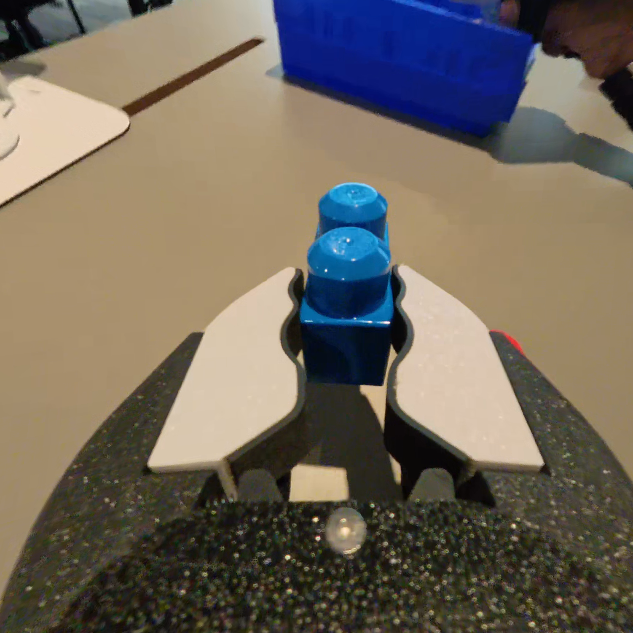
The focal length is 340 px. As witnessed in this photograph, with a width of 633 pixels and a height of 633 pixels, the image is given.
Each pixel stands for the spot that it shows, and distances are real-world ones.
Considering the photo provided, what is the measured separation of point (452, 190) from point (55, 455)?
1.147 feet

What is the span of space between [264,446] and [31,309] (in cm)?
23.6

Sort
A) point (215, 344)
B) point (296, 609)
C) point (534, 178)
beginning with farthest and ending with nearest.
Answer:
1. point (534, 178)
2. point (215, 344)
3. point (296, 609)

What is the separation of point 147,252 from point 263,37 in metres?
0.42

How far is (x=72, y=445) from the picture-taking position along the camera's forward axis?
190 mm

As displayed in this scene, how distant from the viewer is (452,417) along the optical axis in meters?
0.07

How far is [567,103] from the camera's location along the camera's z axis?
0.43 metres

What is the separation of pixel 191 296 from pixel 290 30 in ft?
1.12

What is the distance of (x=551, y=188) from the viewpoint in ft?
1.06

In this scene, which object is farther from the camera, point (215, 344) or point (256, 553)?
point (215, 344)

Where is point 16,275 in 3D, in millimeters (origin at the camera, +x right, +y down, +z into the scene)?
(-197, -28, 245)

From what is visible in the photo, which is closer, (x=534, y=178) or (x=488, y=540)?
(x=488, y=540)

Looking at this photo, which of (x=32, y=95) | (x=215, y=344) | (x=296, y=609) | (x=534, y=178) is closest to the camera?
(x=296, y=609)

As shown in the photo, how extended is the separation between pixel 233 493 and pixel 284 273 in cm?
7.2

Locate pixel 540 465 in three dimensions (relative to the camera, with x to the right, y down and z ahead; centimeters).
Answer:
(4.2, 2.8, 6.1)

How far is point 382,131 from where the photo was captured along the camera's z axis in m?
0.36

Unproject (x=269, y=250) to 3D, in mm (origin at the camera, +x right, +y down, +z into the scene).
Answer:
(-35, -52, 265)

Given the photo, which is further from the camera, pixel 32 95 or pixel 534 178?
pixel 32 95

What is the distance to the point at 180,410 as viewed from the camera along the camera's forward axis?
7.6cm

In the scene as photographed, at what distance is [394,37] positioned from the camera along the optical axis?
1.066 feet

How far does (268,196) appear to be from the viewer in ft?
0.98

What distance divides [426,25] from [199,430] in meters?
0.40

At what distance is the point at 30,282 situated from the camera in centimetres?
24.3
